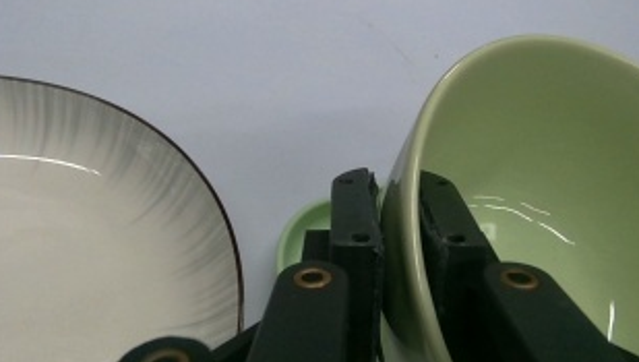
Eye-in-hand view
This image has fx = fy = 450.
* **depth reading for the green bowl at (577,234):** 5.0 in
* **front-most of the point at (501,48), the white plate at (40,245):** the point at (501,48)
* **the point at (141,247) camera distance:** 6.9 in
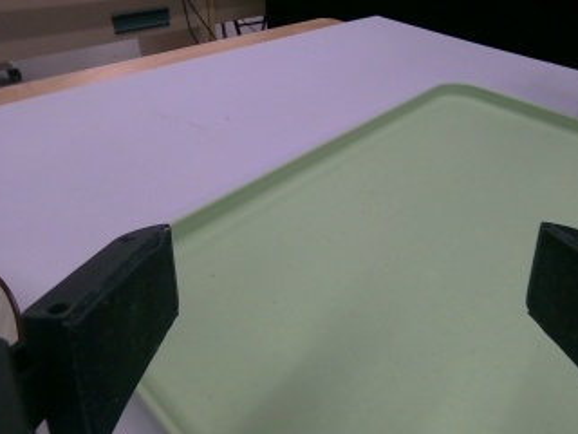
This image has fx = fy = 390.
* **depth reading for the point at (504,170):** 10.8 in
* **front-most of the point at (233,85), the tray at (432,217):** the tray at (432,217)
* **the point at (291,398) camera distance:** 5.8 in
